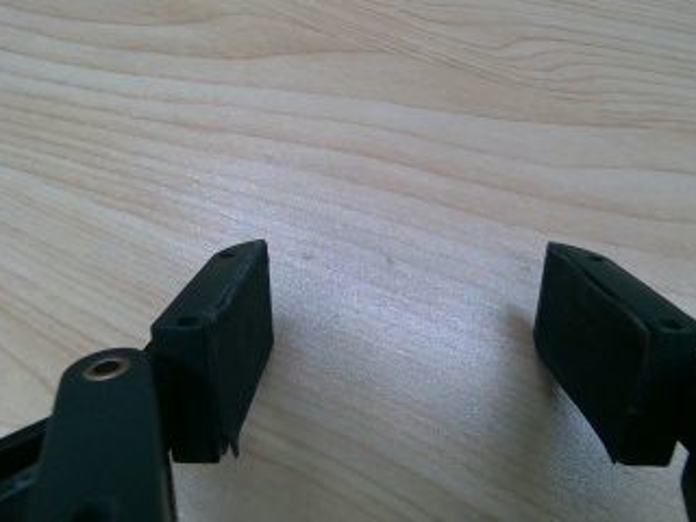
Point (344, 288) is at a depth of 0.112 meters.
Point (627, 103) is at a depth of 0.139 meters.
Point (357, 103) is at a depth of 0.142 meters.
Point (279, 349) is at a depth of 0.105 meters.
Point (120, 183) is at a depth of 0.129 meters.
